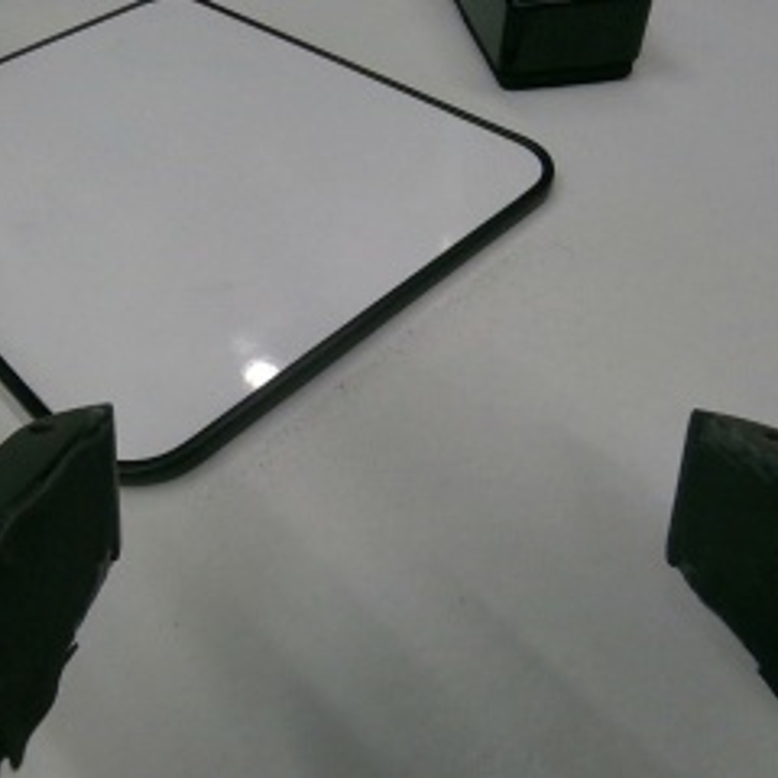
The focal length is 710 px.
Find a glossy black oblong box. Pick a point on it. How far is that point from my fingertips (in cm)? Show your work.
Where the fingertips would meet: at (378, 429), depth ≈ 11.2 cm
Glossy black oblong box: at (555, 40), depth ≈ 23.2 cm
Ahead = object depth - fingertip depth = 23.2 - 11.2 = 12.0 cm
Right of the fingertips ≈ 6.8 cm
Down from the fingertips ≈ -12.2 cm
Straight-line distance = √(ahead² + right² + down²) = √(12.0² + 6.8² + (-12.2)²) = 18.4 cm
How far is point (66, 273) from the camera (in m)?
0.193
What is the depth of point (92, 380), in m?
0.168
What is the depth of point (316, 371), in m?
0.168
